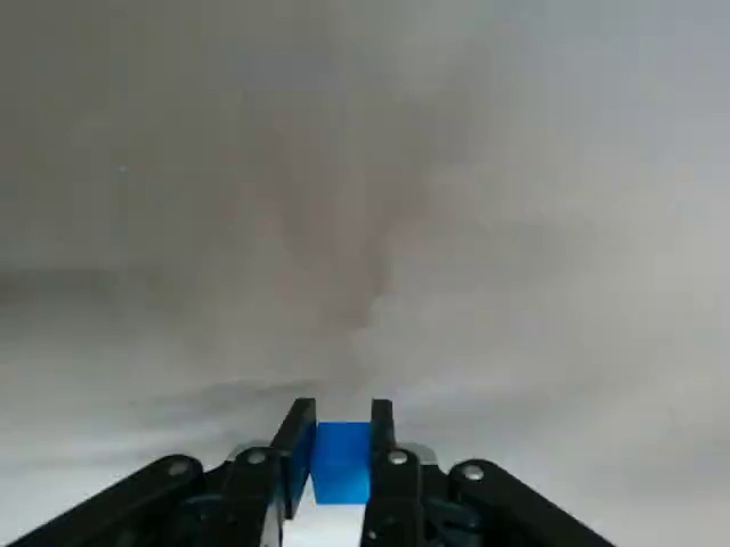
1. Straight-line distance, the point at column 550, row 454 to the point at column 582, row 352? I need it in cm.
Close to 6.3 cm.
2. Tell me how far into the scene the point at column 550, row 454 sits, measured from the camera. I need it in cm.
Close to 22.5 cm.
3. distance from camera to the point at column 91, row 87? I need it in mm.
Somewhere near 137 mm.
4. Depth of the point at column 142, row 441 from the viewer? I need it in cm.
It's about 20.1 cm away.
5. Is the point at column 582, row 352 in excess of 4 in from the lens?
yes
